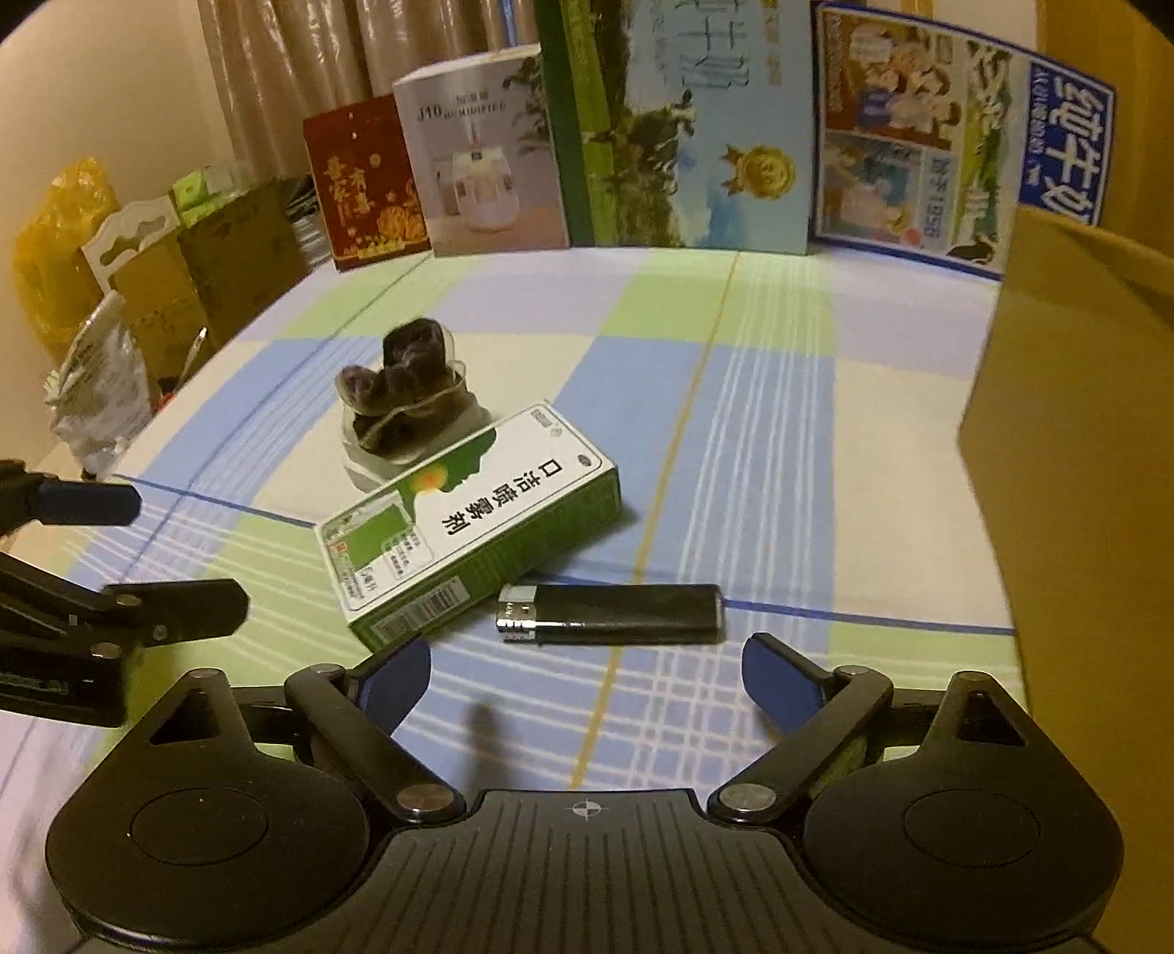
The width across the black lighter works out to 22 mm.
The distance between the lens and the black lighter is 189 mm.
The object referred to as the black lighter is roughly 81 mm long.
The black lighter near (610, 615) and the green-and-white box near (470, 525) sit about 58 mm from each other.
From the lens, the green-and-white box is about 192 mm away.
